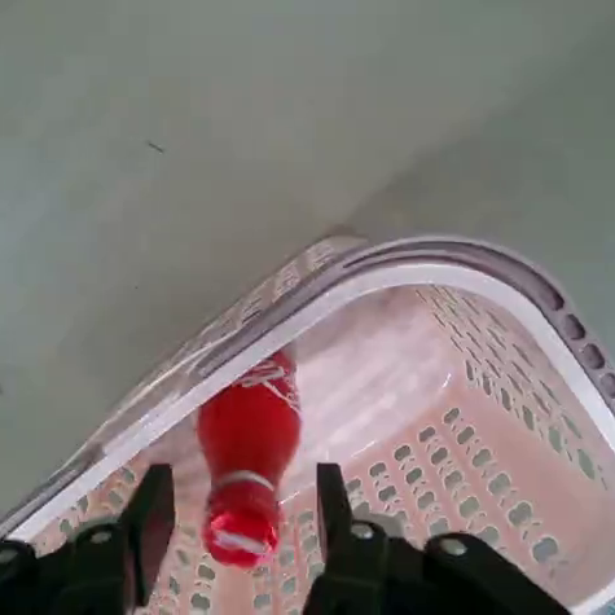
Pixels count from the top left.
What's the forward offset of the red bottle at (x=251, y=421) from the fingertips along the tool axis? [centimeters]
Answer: 10.0 cm
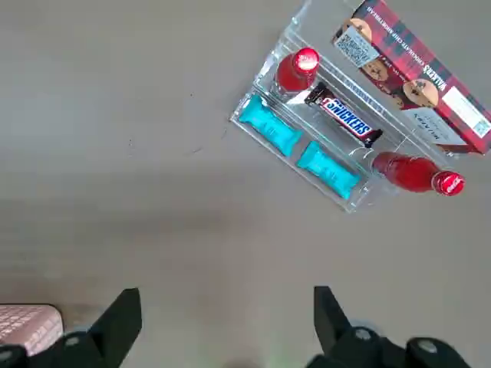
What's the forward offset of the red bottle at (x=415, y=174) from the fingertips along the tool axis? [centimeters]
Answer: 25.7 cm
